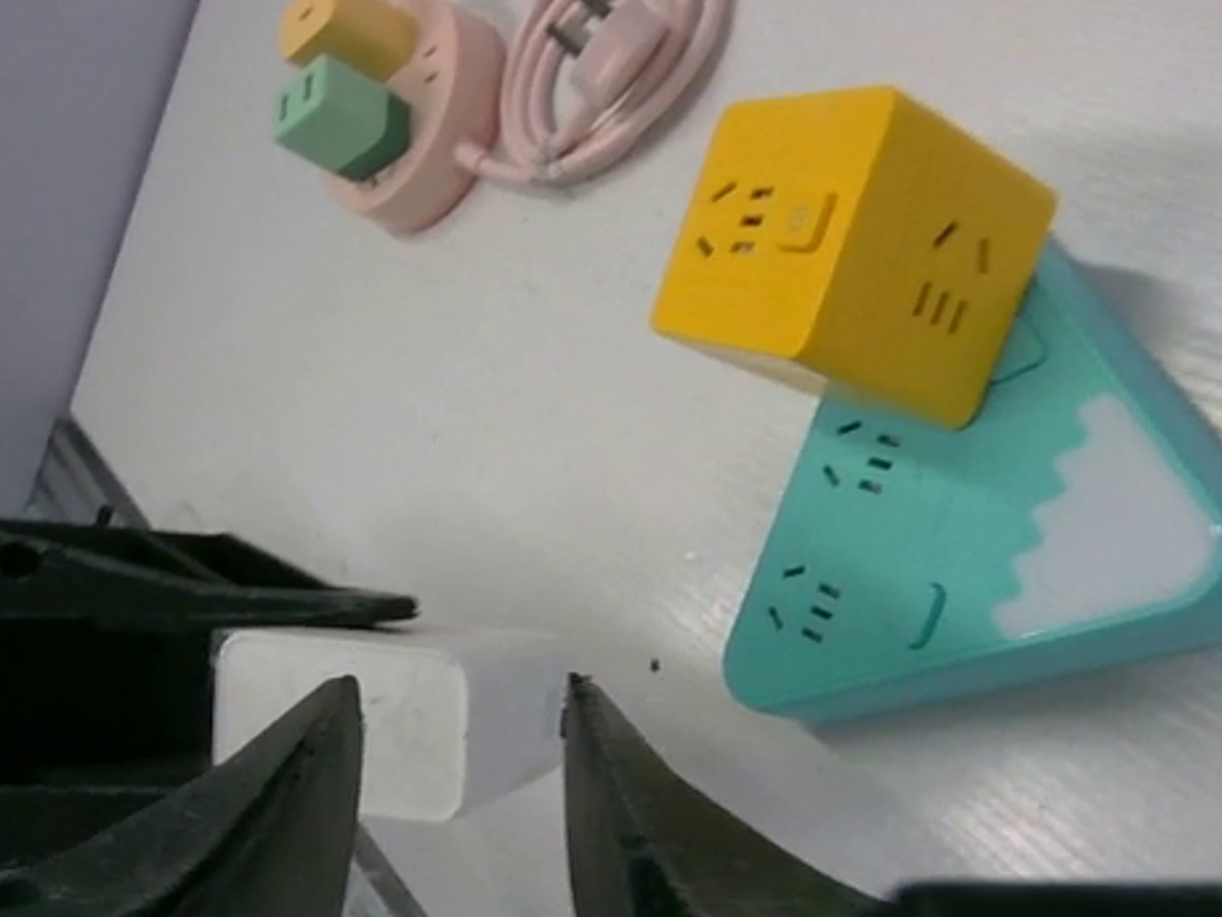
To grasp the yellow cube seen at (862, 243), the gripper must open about eighty millimetres.
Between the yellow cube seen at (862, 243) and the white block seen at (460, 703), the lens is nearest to the white block.
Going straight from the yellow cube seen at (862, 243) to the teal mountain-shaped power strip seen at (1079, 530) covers seventy-eight millimetres.
